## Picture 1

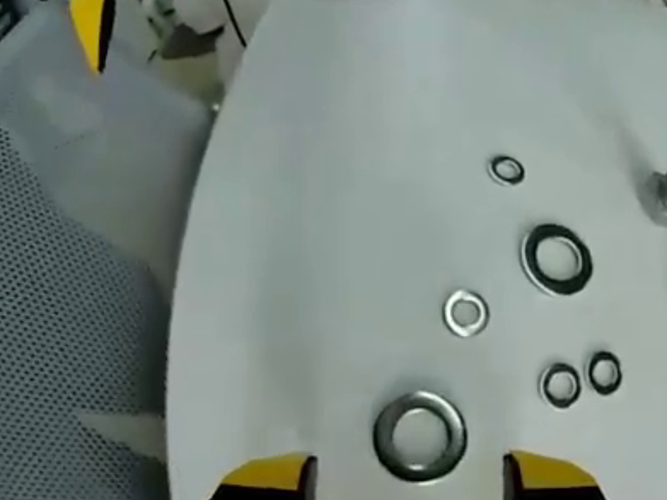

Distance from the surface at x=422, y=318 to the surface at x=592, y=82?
about 0.215 m
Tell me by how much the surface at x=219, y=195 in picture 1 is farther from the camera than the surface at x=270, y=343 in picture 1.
about 0.046 m
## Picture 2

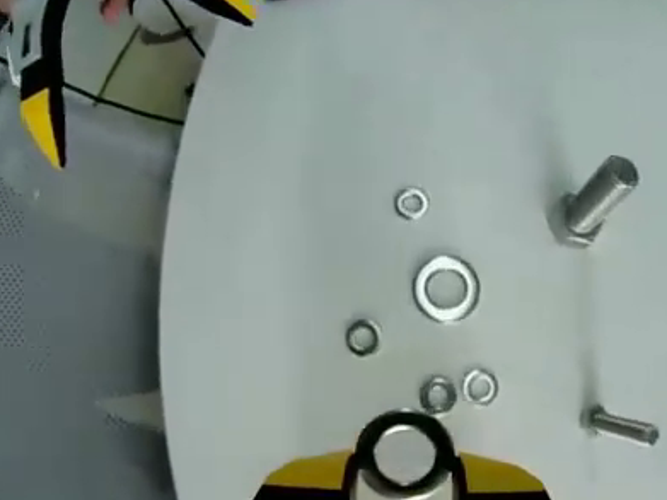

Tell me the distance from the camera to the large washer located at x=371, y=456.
about 0.114 m
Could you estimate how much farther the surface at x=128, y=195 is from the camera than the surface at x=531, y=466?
about 0.107 m
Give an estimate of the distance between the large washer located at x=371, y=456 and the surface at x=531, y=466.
about 0.100 m
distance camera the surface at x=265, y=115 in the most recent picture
about 0.253 m
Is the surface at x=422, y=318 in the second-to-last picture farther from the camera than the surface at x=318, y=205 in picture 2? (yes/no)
no
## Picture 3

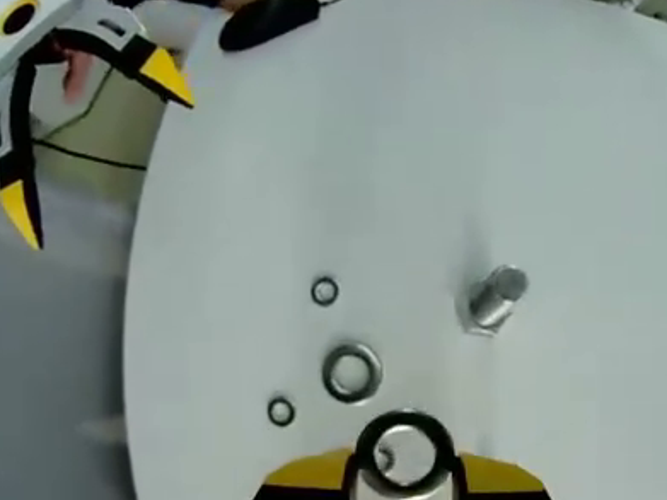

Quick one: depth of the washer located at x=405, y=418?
about 0.117 m
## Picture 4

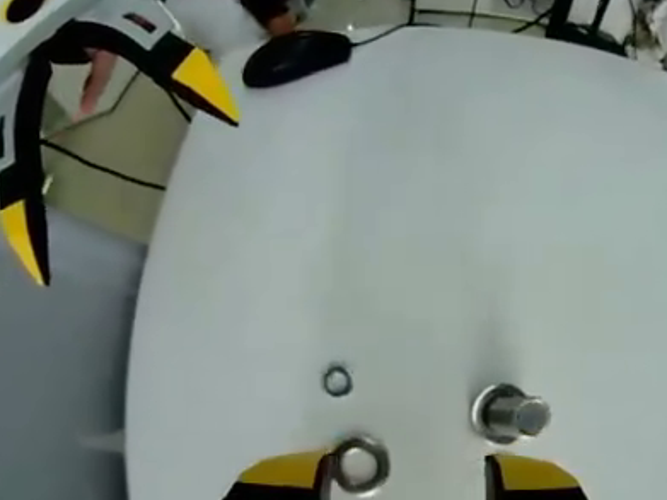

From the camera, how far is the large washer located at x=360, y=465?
about 0.182 m
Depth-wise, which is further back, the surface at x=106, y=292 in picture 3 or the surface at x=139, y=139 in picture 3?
the surface at x=139, y=139 in picture 3
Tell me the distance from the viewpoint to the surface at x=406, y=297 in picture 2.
about 0.187 m
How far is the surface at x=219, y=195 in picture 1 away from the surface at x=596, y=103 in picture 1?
about 0.241 m
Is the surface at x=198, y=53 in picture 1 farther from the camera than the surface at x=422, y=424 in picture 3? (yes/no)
yes
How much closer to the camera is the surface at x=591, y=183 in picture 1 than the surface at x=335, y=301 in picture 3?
0.070 m
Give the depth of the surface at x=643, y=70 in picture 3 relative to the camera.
about 0.246 m
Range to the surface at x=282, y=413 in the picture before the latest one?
about 0.206 m
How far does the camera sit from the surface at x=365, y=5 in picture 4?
about 1.502 m
